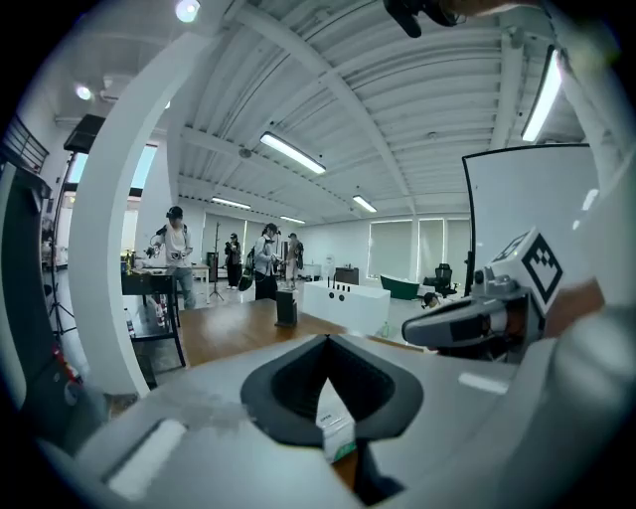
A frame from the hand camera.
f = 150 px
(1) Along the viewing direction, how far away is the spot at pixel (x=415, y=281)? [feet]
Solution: 12.9
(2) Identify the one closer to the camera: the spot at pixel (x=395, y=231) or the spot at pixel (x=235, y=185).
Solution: spot at pixel (x=235, y=185)
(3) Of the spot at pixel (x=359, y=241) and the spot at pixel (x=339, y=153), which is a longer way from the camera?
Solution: spot at pixel (x=359, y=241)
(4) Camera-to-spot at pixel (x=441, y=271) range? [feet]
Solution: 11.1
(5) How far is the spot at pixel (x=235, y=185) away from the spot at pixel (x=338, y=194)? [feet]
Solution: 9.0
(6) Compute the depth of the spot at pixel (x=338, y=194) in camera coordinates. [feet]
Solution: 12.2
